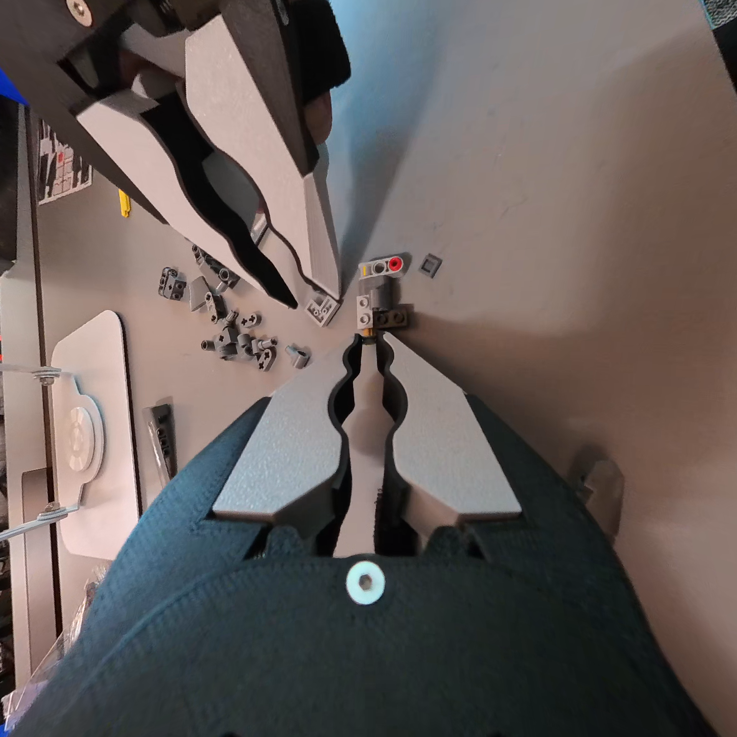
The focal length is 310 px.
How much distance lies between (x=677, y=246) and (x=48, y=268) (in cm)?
57.1

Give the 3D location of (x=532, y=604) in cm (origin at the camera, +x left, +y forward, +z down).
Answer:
(-2.5, 4.7, 3.6)

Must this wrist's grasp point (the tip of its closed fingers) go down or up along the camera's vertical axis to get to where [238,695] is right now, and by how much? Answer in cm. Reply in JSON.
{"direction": "down", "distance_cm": 5.7}

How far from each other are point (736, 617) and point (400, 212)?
0.188 m

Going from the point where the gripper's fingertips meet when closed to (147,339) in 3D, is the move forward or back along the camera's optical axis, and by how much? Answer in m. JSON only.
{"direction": "forward", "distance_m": 0.110}

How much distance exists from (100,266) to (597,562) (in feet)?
1.379

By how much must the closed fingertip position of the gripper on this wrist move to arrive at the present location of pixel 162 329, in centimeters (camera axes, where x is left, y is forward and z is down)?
(16.7, 10.0, -1.6)

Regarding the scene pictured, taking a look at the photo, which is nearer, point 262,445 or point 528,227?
point 262,445

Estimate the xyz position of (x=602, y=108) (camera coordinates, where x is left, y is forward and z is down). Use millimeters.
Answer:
(-85, 112, -94)

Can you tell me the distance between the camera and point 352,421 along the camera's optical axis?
0.162 meters

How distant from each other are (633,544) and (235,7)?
0.197m

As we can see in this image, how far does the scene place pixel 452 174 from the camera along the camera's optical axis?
0.453ft

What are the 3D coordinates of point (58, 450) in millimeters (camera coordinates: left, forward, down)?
(341, 341, 90)

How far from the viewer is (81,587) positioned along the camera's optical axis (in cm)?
31.6

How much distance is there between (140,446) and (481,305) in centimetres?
29.4

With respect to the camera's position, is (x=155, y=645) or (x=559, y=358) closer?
(x=155, y=645)

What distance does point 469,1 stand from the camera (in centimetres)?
13.5

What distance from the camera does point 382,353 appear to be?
128 mm

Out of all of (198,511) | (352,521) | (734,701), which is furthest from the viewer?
(352,521)

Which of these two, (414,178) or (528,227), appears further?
(414,178)

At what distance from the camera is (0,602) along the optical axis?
2.161 metres

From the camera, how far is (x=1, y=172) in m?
0.428

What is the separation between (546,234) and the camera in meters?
0.120

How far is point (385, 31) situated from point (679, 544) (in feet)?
0.822

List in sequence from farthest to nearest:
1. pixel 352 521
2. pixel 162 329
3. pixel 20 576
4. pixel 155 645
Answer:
pixel 20 576 > pixel 162 329 > pixel 352 521 > pixel 155 645

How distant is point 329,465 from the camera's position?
0.073 meters

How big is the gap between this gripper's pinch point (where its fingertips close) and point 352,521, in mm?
96
